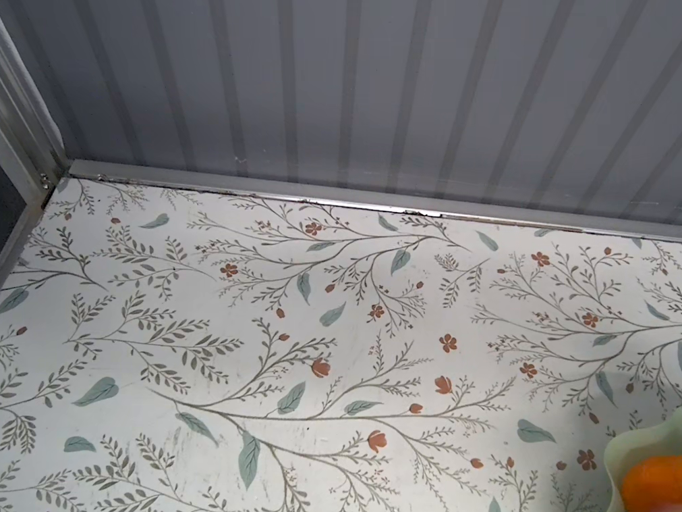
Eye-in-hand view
The distance from the camera to the point at (417, 310) is 42 cm.
Of the point at (264, 50) and the point at (108, 477), the one sitting further away is the point at (264, 50).
Measured point to point, the point at (465, 346) and the point at (417, 310) are 5 cm apart.
The z-distance from the camera to the point at (465, 346) is 40 cm.
In the real scene, the point at (558, 154) and the point at (108, 477) are separated by 49 cm, point to point.
